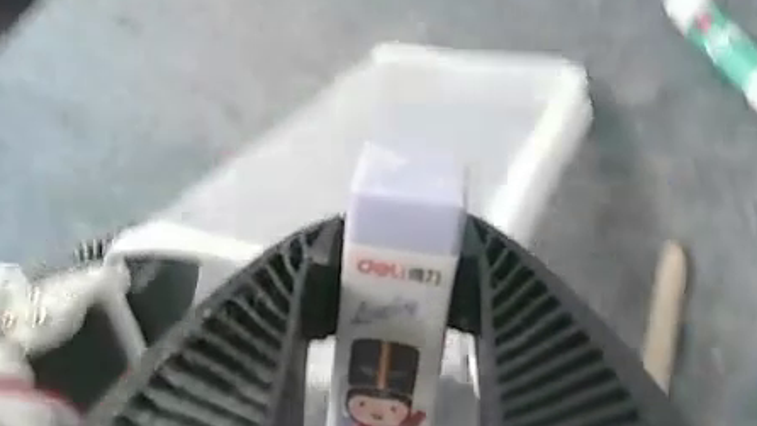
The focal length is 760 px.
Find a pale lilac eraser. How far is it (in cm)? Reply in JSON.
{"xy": [401, 207], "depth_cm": 11.2}
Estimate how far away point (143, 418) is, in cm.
8.3
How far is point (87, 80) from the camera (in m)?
0.603
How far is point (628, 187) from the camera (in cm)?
35.6
